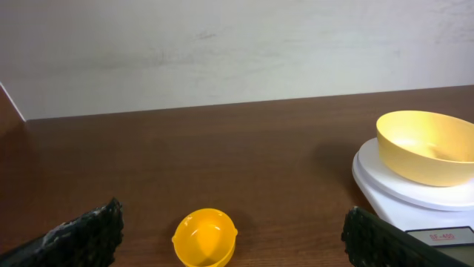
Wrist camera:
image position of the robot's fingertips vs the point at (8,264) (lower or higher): Higher.
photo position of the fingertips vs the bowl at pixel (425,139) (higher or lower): Lower.
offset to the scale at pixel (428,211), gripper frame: 21.3 cm to the right / 12.1 cm down / 13.0 cm forward.
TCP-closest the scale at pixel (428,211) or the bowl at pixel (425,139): The scale.
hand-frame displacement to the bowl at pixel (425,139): 26.5 cm to the right / 8.3 cm down / 22.7 cm forward.
